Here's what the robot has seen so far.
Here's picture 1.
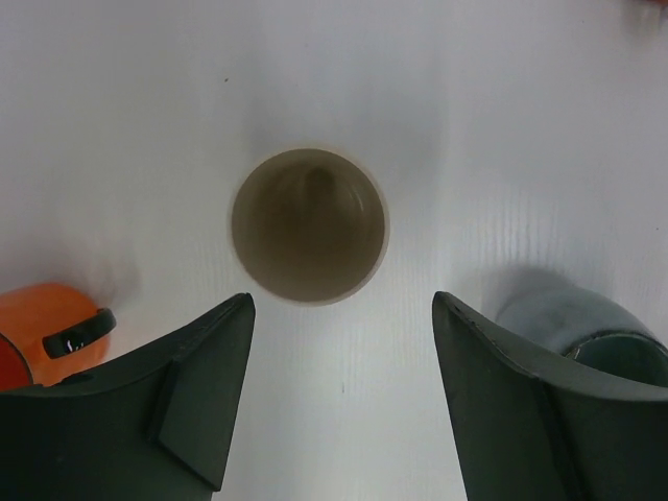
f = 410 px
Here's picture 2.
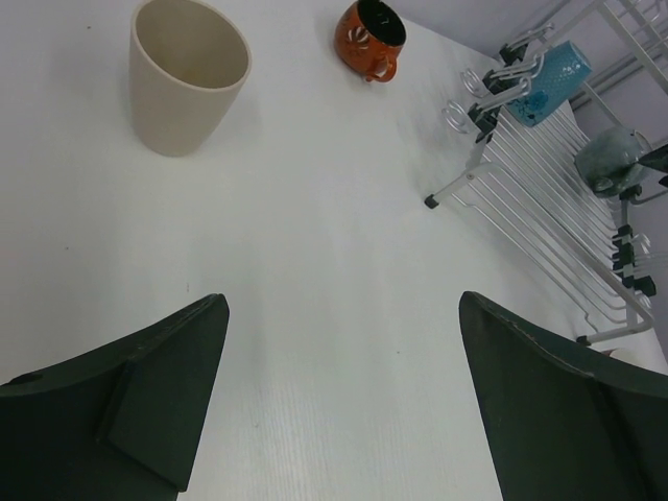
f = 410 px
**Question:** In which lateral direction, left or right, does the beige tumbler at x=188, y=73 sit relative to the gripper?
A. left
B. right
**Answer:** A

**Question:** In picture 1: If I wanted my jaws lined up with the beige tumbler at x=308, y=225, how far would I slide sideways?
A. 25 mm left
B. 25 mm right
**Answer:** A

